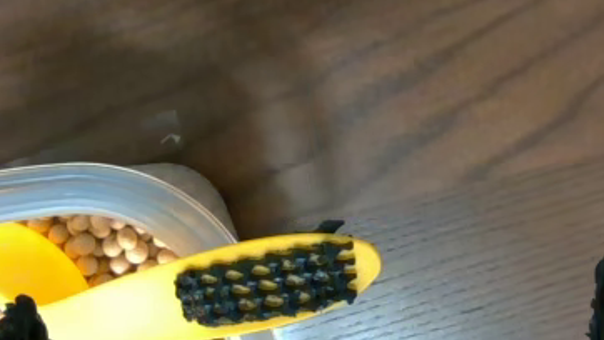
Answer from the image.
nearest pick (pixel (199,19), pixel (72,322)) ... pixel (72,322)
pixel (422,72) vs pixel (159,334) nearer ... pixel (159,334)
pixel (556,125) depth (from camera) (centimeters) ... 19.5
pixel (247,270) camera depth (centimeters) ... 11.5
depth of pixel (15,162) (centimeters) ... 21.0
